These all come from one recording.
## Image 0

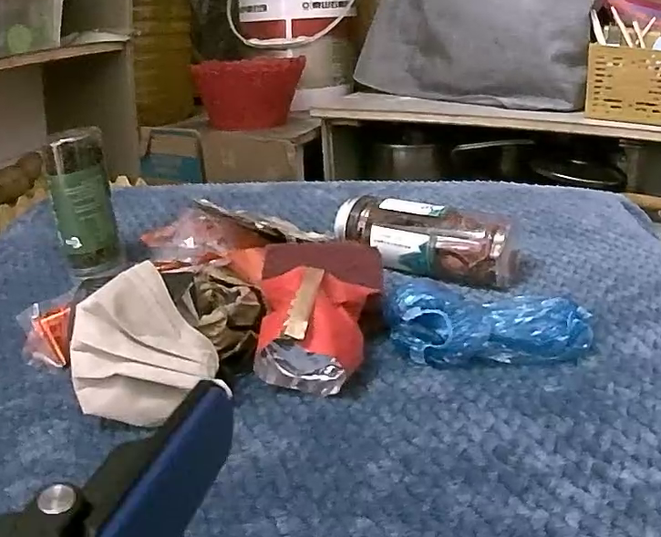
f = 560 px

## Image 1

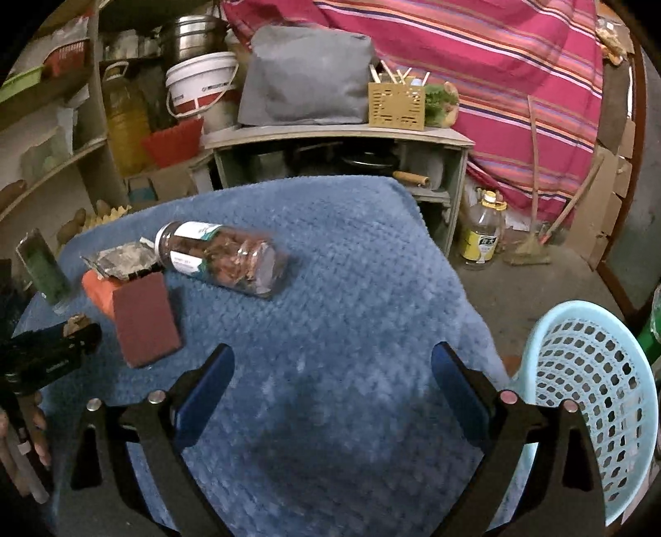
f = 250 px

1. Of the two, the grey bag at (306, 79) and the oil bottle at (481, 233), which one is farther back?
The oil bottle
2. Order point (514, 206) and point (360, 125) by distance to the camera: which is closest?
Point (360, 125)
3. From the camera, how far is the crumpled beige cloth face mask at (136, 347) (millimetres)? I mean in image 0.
300 millimeters
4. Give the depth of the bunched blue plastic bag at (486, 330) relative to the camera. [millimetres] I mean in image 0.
318 millimeters
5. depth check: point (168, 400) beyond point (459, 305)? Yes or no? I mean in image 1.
No
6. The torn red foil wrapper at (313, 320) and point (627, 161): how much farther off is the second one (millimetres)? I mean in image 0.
673 millimeters
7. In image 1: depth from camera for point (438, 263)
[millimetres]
244 millimeters
